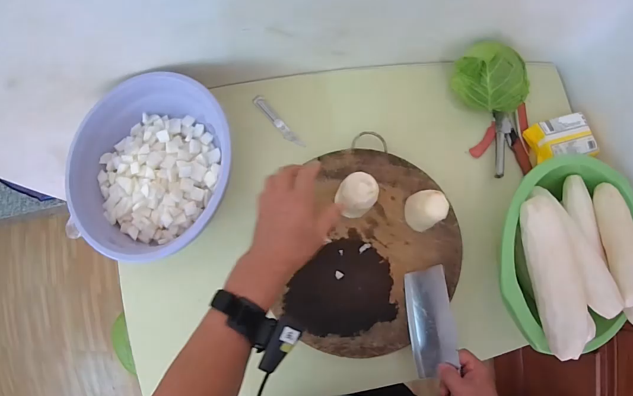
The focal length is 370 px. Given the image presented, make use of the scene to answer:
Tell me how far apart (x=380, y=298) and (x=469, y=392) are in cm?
20.4

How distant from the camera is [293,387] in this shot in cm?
68.8

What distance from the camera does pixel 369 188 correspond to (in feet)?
1.63

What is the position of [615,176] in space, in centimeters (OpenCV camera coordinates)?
(52.1, -3.9, 48.3)

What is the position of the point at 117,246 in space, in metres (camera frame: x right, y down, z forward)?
(-0.327, 0.077, 0.532)

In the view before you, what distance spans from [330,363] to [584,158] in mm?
610

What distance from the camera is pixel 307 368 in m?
0.69

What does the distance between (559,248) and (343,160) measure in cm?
36.0

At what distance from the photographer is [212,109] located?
0.54m

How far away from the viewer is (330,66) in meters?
0.56

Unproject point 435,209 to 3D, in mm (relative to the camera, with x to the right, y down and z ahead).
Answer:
(167, 16, 494)

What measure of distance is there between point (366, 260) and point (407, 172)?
0.526ft

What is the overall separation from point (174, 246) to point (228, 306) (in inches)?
8.22

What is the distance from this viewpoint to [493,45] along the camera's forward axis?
0.54 metres

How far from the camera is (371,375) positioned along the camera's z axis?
647 millimetres

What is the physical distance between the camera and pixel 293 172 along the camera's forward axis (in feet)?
1.45

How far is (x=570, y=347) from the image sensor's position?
39.5 centimetres
